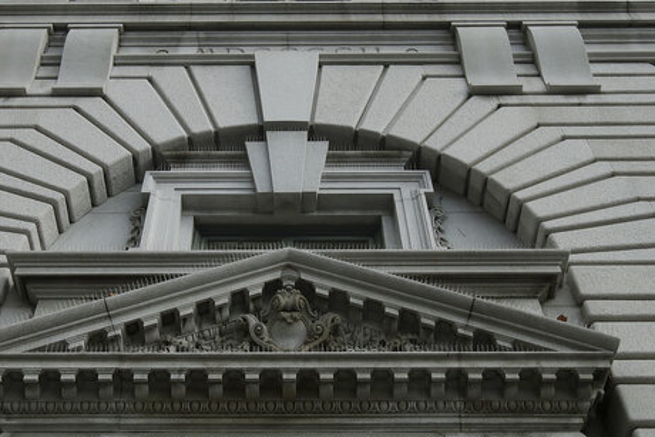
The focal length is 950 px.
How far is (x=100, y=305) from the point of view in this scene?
9.65 metres

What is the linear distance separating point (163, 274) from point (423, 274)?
3005 millimetres

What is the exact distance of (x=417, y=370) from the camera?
30.9 feet

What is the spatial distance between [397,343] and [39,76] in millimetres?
7563

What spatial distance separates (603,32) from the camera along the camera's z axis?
50.2 ft

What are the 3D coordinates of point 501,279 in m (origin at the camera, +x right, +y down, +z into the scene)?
(2.00, 0.70, 10.96)

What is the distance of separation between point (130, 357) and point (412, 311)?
295cm

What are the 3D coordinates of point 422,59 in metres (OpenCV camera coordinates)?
(1.47, -2.49, 14.86)

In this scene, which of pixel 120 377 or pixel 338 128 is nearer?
pixel 120 377

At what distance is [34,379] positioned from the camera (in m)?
9.20

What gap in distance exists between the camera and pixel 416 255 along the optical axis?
36.1ft

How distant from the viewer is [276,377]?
9341mm

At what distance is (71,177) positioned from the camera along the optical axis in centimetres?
1247

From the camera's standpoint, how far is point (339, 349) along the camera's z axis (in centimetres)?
982

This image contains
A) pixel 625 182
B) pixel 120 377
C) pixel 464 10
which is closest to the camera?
pixel 120 377

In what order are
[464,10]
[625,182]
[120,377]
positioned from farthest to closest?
[464,10] → [625,182] → [120,377]

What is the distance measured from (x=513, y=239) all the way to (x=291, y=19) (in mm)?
5432

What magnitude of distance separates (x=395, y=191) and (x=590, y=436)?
4.39 meters

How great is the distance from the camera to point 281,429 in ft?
30.5

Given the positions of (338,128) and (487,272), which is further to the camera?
(338,128)

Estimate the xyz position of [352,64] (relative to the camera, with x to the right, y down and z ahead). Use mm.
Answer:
(381, -2386, 14704)

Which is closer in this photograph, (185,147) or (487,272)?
(487,272)

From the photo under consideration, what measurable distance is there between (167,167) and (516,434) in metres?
6.33
